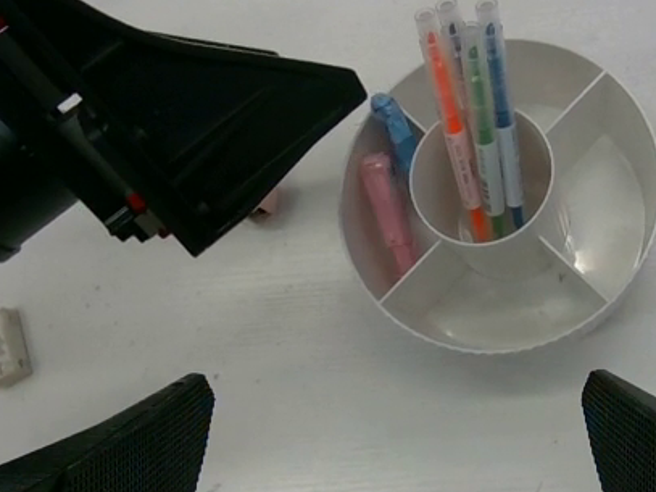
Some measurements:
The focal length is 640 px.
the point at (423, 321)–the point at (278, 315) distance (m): 0.138
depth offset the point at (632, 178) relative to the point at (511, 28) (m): -0.087
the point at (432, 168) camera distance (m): 0.285
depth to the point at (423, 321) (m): 0.310
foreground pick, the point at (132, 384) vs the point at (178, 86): point at (178, 86)
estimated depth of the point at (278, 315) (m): 0.422
